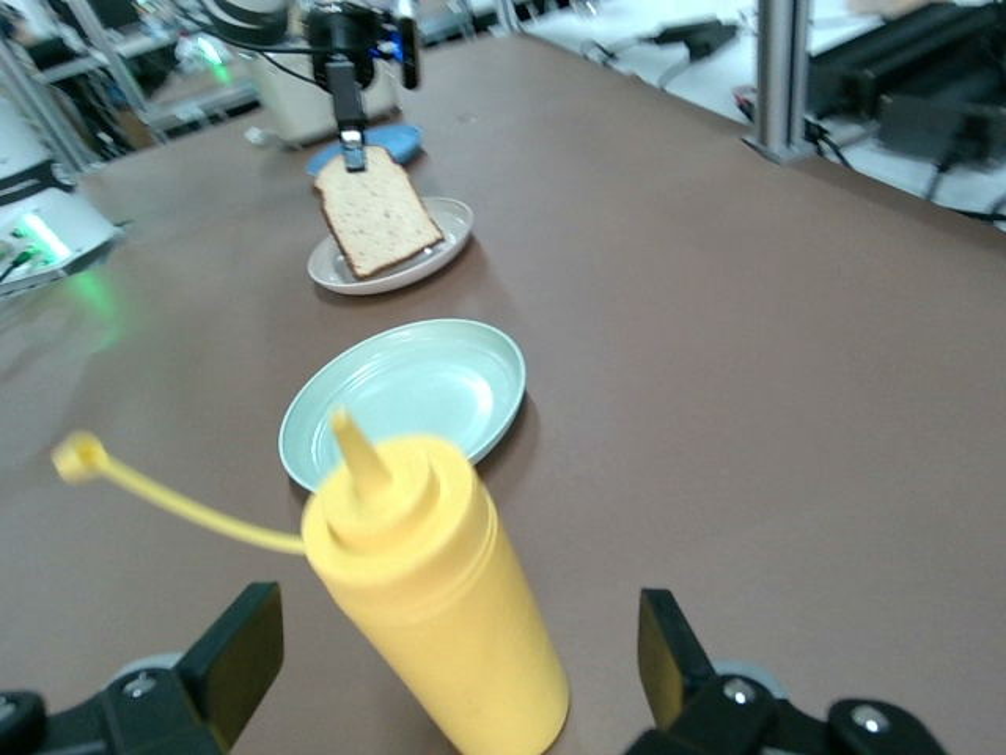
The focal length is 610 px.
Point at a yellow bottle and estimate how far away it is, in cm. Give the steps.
Pixel: (434, 581)
Edges: (364, 636), (507, 538)
Size in pixels = √((507 - 364)² + (636 - 538)²) = 173 px
Real size ≈ 5.9 cm
Depth = focal length · real size / size in pixels = 610 · 5.9 / 173 = 20.8 cm
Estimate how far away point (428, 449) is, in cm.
20.4
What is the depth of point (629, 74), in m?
1.051
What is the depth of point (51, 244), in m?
0.966
